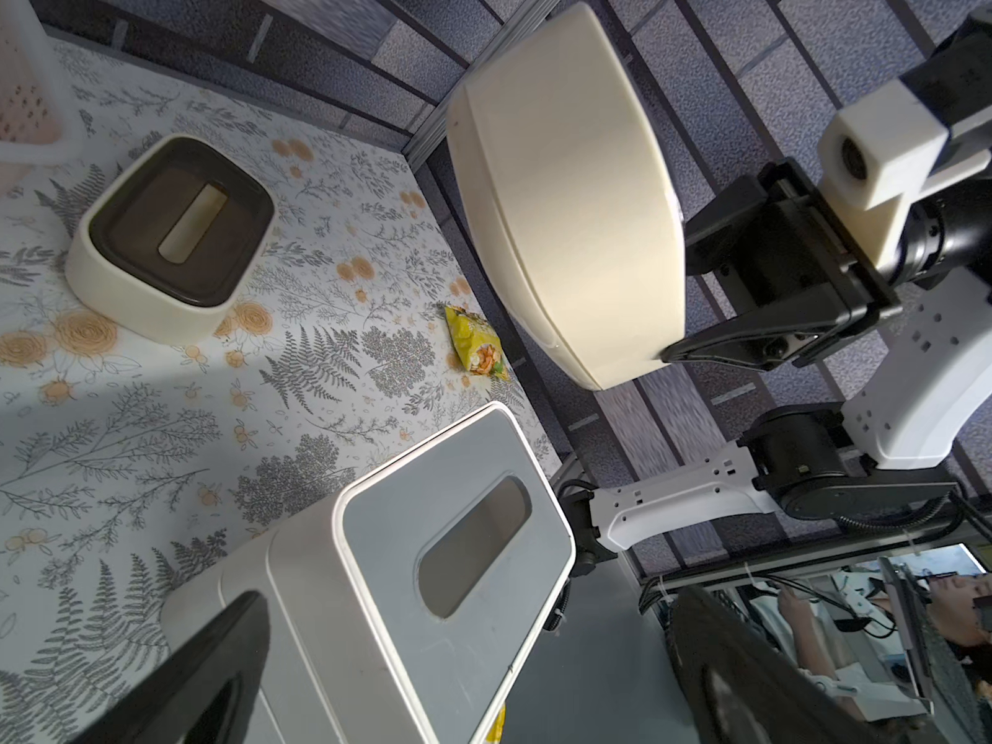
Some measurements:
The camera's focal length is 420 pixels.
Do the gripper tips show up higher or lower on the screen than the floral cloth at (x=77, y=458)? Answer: The gripper tips are lower in the photo.
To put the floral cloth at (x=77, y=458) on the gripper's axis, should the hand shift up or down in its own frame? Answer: You'd move down.
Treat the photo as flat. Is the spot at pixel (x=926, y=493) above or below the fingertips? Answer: In the photo, the spot at pixel (x=926, y=493) is above the fingertips.
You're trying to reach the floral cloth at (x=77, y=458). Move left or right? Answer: Confirmed: left.
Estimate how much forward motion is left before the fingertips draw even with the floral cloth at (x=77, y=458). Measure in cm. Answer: Approx. 18.7 cm.
